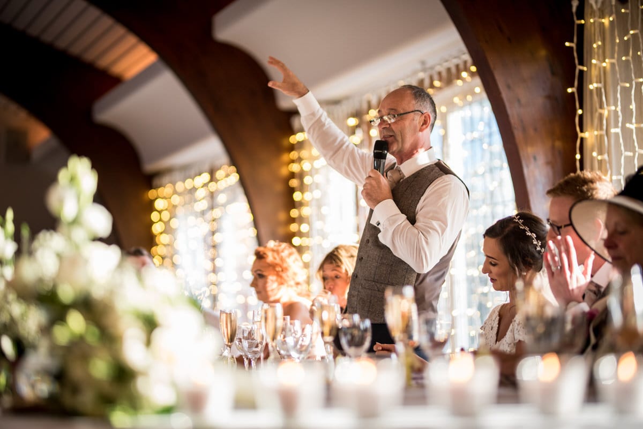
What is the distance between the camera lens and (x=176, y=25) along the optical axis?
258 inches

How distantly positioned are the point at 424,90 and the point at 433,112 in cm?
10

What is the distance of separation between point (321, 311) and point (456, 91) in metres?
3.72

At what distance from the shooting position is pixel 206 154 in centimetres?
904

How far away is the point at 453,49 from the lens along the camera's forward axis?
5348 mm

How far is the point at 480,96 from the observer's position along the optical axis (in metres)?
5.23

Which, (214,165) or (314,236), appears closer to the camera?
(314,236)

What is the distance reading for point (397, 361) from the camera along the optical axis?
2.04m

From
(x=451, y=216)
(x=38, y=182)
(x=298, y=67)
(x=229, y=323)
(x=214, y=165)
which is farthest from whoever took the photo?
(x=38, y=182)

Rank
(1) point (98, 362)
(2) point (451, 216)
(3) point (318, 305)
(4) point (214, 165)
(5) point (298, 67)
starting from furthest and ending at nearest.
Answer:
(4) point (214, 165) > (5) point (298, 67) > (2) point (451, 216) > (3) point (318, 305) > (1) point (98, 362)

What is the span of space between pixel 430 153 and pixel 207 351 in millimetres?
2096

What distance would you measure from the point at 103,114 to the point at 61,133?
555 millimetres

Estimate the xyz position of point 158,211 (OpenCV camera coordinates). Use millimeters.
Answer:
(-2101, -42, 9984)

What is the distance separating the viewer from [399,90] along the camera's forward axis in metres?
3.34

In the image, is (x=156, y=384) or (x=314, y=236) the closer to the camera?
(x=156, y=384)

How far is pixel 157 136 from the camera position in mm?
9312

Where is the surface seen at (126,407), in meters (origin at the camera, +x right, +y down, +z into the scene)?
(-0.33, 0.33, 1.33)

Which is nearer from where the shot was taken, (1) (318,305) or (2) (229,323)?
(1) (318,305)

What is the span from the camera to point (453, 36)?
17.0 feet

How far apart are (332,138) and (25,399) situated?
234 centimetres

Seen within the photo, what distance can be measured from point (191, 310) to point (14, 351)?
1.67 feet

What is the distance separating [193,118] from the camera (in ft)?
27.9

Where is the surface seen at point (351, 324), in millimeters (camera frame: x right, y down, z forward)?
(73, 268, 1887)
